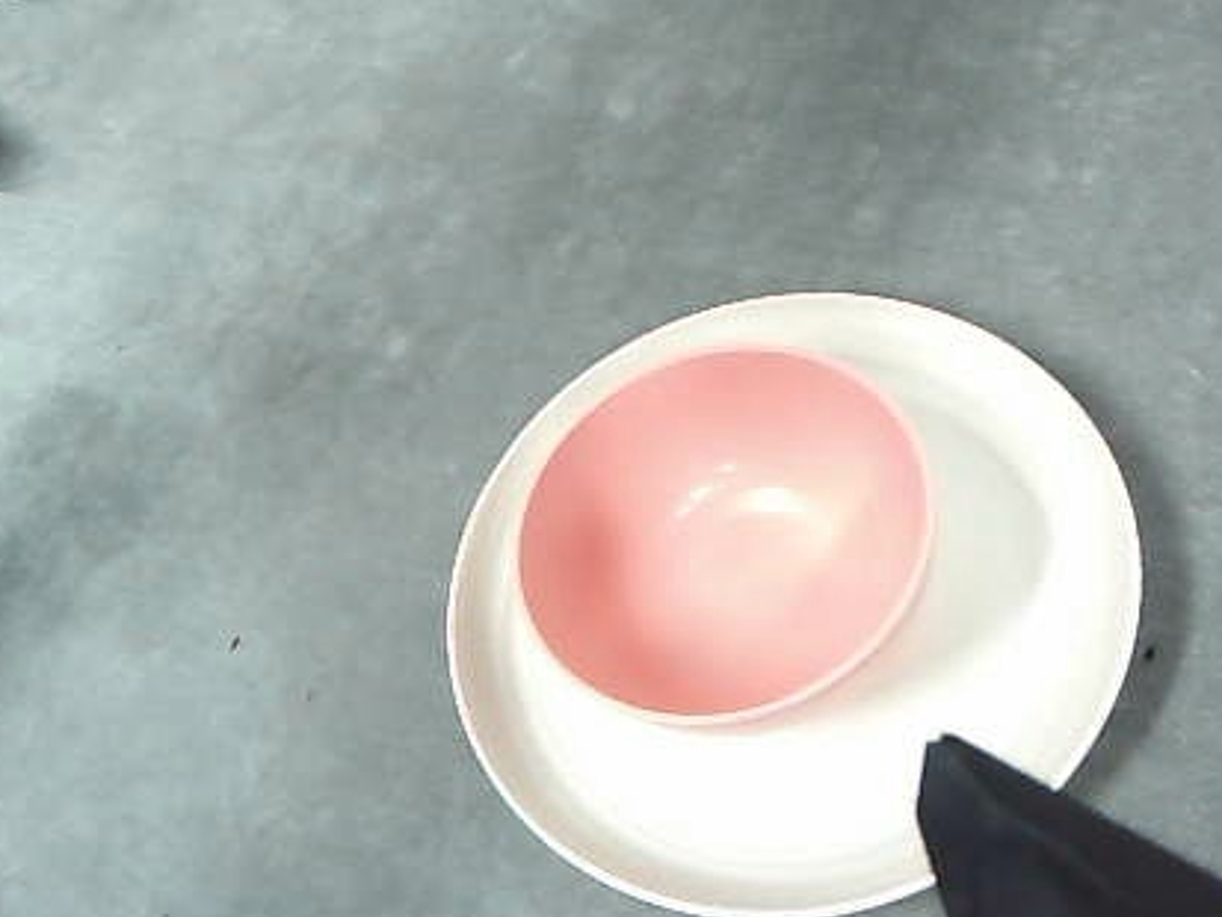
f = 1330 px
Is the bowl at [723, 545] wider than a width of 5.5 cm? Yep
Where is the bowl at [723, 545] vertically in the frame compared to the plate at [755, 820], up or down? Up
